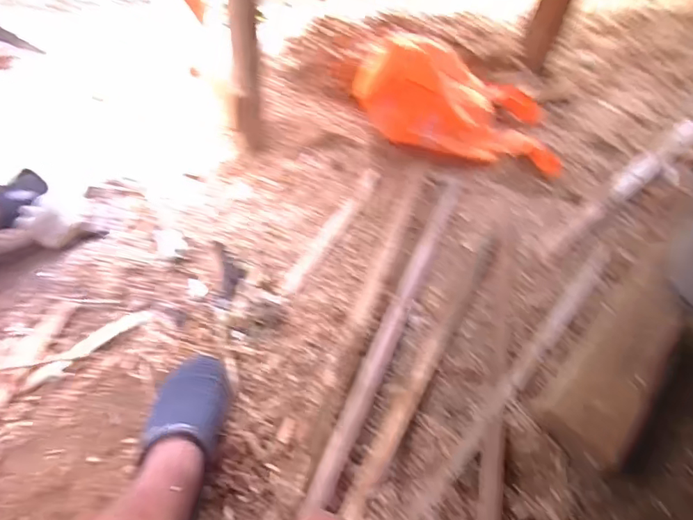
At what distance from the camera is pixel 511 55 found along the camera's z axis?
4.698 feet

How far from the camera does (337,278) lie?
0.943 metres

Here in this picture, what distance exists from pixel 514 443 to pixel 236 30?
87.5 centimetres

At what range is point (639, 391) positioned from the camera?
764 millimetres

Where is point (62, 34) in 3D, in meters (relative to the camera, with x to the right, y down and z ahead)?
(-1.250, -0.993, 2.236)

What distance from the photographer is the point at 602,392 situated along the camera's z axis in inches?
29.92

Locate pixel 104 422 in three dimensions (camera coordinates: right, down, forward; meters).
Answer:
(-0.347, 0.233, 0.733)

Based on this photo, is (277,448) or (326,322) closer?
(277,448)

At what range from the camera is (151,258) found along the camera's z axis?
937 millimetres

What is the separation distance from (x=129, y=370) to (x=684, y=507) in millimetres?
838

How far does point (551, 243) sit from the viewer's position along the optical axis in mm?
1040

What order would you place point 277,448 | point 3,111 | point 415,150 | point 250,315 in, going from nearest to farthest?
point 277,448, point 250,315, point 415,150, point 3,111

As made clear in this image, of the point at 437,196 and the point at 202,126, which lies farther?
the point at 202,126

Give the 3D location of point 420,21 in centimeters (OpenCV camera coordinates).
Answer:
(19.6, -63.2, 133.8)

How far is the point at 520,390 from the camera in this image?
2.682ft

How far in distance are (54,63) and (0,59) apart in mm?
233

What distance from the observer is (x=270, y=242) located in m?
0.985

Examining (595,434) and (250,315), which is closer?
(595,434)

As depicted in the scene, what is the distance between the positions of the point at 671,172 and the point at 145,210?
1.216 meters

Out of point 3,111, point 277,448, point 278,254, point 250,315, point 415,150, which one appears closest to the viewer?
point 277,448

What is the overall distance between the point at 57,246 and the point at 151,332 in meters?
0.287

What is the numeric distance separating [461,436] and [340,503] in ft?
0.659

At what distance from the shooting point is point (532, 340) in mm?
878
